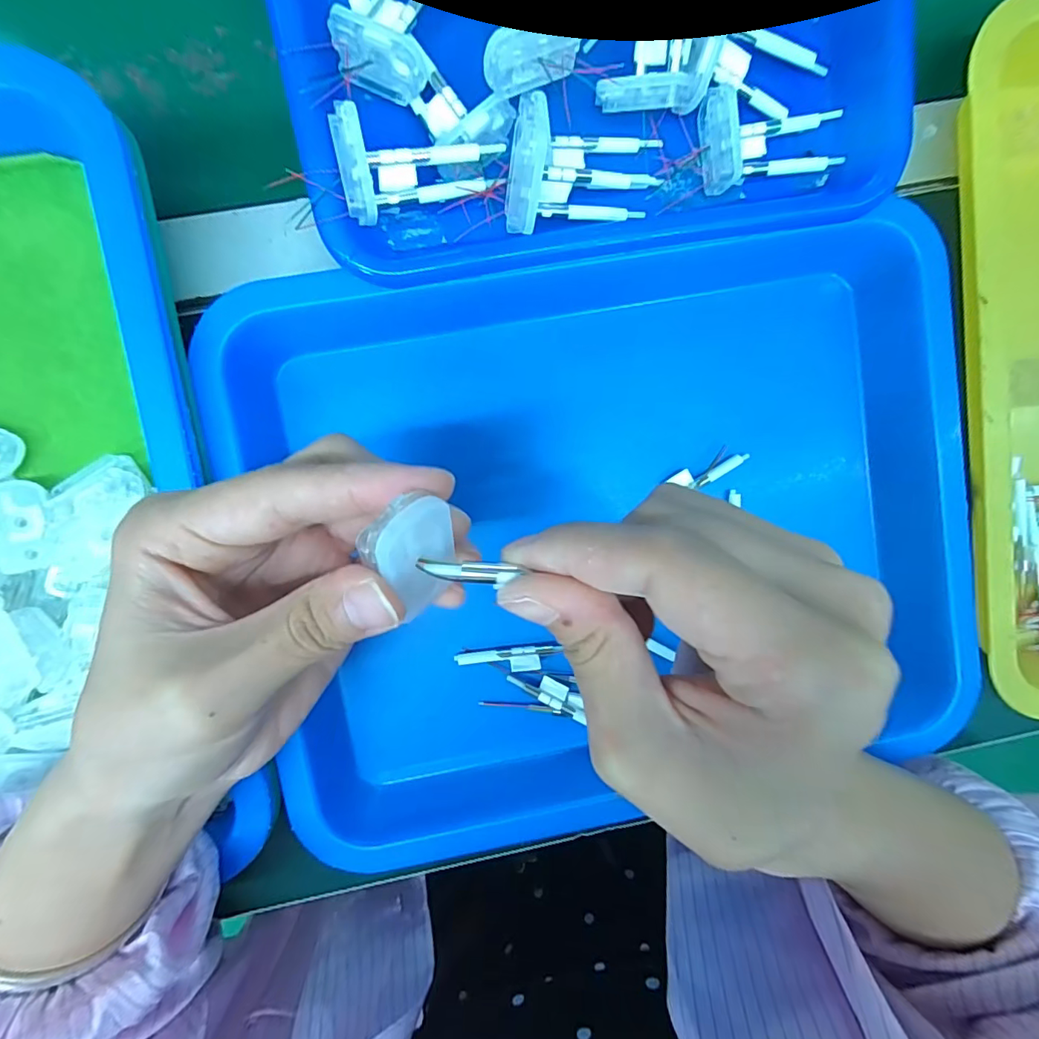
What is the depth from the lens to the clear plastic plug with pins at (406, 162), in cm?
19.3
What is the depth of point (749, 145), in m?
0.21
